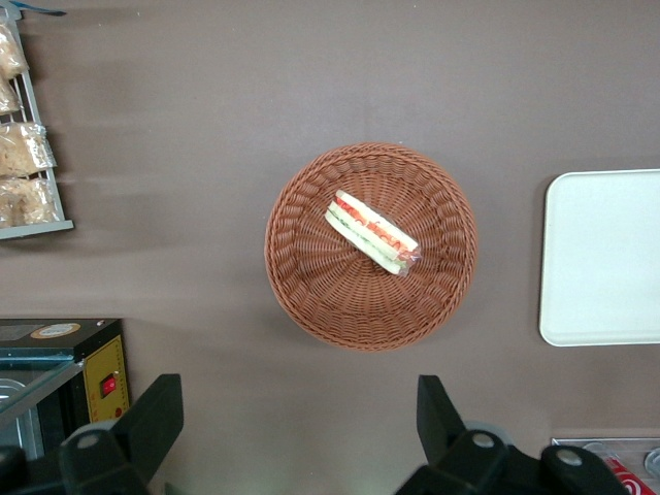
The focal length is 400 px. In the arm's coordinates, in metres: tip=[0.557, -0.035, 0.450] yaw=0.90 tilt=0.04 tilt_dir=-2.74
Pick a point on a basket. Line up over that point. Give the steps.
Basket: at (335, 293)
Where the gripper would land: (333, 244)
Error right in the image ≈ 0.001 m
Error up in the image ≈ -0.074 m
Image right, in the arm's axes = (cos(yaw), sin(yaw)) = (cos(0.90), sin(0.90)) = (0.622, 0.783)
Image up, in the arm's axes = (-sin(yaw), cos(yaw)) = (-0.783, 0.622)
Move = error right × image right + error up × image up = 0.001 × (0.622, 0.783) + (-0.074) × (-0.783, 0.622) = (0.059, -0.045) m
New position = tip + move = (0.557, -0.035) + (0.059, -0.045) = (0.616, -0.080) m
Length of the move = √(0.059² + (-0.045)²) = 0.074 m
Lined up before moving (within 0.02 m)? 0.074 ≥ 0.02, so no
